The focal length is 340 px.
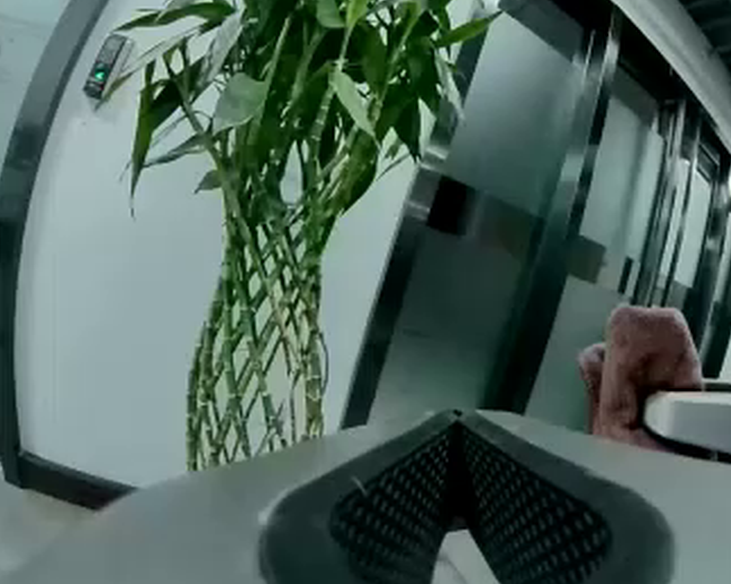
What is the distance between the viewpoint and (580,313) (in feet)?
4.729

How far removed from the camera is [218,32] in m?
0.412

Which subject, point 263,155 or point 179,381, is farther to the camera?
point 179,381

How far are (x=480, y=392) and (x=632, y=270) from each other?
43.53 inches

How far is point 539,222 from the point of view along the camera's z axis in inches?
51.05

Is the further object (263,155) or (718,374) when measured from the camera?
(718,374)

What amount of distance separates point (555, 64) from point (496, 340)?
1.278 m

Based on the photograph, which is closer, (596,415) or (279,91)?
(596,415)

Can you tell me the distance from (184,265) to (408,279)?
0.674m

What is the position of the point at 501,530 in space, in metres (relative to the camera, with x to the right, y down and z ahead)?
(0.036, 0.072, 0.086)

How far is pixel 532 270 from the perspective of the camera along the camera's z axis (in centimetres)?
132.5

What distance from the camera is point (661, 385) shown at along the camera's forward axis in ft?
0.471

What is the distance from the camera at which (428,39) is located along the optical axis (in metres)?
0.524

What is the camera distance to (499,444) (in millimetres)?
86

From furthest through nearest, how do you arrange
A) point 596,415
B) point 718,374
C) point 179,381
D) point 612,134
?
1. point 718,374
2. point 612,134
3. point 179,381
4. point 596,415

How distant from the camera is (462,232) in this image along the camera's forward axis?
120.8 centimetres

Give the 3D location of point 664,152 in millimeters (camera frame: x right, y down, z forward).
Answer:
(1706, -798, 1390)

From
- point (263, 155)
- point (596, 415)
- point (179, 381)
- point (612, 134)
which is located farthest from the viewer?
point (612, 134)

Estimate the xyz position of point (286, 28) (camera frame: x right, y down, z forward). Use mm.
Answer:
(-144, -399, 452)

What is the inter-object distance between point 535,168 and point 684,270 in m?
1.507

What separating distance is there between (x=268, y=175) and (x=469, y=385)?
1160 mm

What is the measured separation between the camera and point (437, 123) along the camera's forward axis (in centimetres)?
102.1

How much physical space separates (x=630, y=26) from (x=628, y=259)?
1.270m
